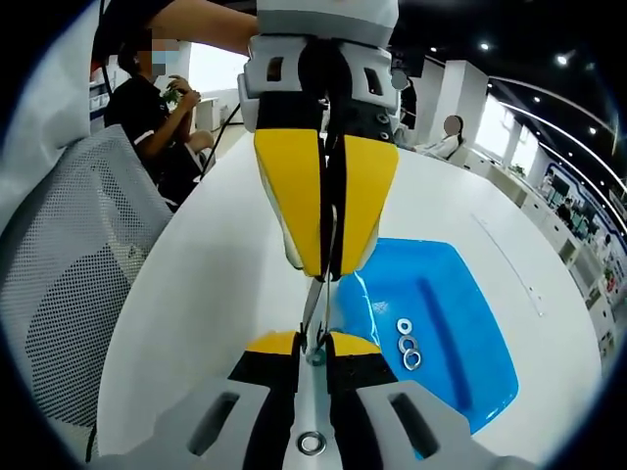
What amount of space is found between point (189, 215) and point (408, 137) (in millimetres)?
2618

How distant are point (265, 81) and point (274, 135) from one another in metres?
0.03

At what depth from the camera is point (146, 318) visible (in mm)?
127

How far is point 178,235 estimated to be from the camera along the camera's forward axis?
0.691ft

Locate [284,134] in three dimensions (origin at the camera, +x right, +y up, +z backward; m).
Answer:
(-0.010, 0.034, -0.061)

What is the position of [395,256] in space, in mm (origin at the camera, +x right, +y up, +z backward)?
(71, -15, -177)

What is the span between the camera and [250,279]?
7.26 inches

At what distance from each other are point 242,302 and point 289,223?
133mm

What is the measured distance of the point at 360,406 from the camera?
0.05m

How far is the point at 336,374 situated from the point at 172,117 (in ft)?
3.12

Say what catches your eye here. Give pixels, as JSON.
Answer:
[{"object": "washer", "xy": [311, 443]}]

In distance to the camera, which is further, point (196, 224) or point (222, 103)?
point (222, 103)

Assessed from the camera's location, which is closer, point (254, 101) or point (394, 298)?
point (254, 101)

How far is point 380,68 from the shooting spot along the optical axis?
0.08 meters

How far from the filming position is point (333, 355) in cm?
7.7

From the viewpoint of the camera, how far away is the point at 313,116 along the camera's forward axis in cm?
6.4

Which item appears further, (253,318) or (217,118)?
(217,118)

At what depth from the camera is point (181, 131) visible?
27.24 inches
